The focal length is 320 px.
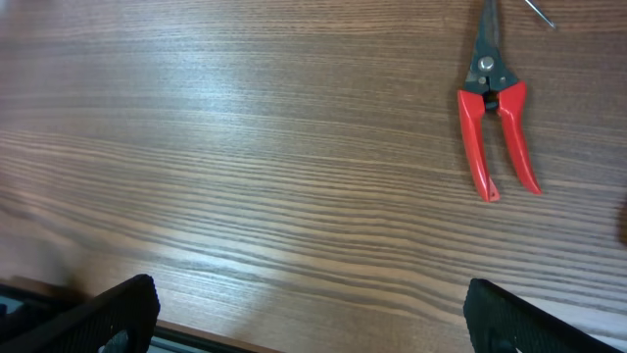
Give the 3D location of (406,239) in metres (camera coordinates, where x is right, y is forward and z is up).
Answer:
(0.092, 0.307, -0.062)

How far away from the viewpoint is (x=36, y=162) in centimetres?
43.3

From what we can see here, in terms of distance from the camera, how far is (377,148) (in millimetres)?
306

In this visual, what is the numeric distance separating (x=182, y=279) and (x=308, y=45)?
0.307 metres

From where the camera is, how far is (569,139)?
10.32 inches

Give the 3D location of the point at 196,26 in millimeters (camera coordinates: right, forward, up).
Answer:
(-125, 346, 162)

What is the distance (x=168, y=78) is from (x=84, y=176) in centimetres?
18.2

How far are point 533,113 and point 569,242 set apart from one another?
11.5 centimetres

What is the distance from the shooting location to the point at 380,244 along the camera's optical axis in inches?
12.40

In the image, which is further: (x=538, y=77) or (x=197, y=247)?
(x=197, y=247)

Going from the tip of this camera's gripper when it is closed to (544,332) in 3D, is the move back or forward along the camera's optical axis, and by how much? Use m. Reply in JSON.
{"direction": "back", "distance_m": 0.031}

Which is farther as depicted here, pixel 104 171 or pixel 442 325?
pixel 104 171

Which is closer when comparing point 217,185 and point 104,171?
point 217,185

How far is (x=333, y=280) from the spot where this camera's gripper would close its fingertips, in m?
0.251

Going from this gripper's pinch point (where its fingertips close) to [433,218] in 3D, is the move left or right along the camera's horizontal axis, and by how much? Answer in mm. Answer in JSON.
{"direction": "right", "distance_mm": 116}

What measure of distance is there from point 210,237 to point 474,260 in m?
0.279

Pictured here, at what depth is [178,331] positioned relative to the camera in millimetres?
397

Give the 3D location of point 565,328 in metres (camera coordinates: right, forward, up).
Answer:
(0.052, 0.064, -0.031)

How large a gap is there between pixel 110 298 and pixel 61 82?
45.6 centimetres

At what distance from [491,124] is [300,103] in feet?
0.581

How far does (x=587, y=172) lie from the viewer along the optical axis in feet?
0.857

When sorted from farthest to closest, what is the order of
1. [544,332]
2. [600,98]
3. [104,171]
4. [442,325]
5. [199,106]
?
[104,171] > [199,106] > [442,325] > [600,98] > [544,332]

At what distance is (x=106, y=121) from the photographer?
393 mm

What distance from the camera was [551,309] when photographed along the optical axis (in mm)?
279

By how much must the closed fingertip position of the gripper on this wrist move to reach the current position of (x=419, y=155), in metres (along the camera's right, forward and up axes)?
(0.102, 0.201, 0.054)

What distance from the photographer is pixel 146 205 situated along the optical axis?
1.277ft

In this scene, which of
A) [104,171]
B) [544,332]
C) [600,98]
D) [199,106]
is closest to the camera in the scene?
[544,332]
